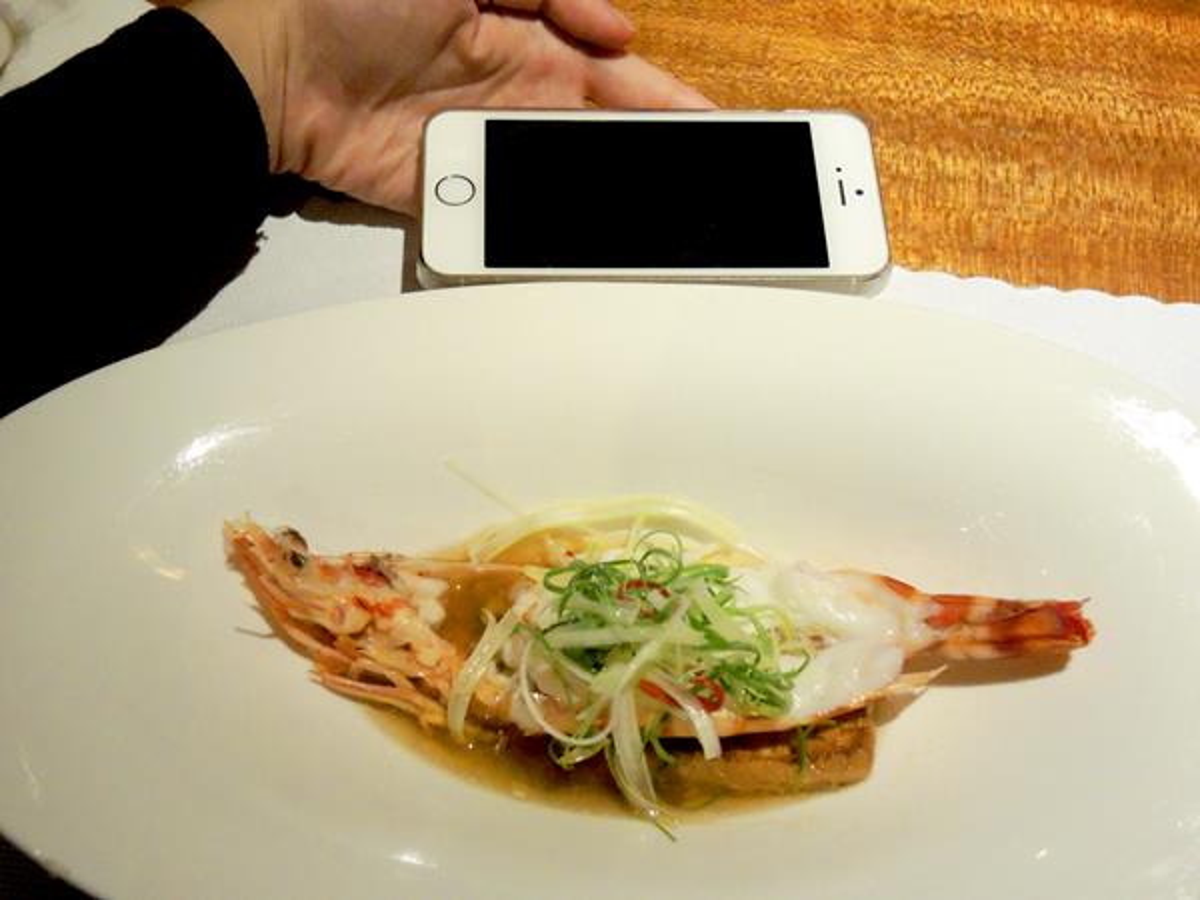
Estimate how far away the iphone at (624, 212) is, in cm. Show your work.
Edges: (422, 200), (881, 200)
Real size parallel to the image plane ≈ 12.5 cm
Size in the image = 881 - 422 = 459 px
Focal length ≈ 1460 px
Distance from the camera = focal length · real size / size in the image = 1460 · 12.5 / 459 = 39.8 cm
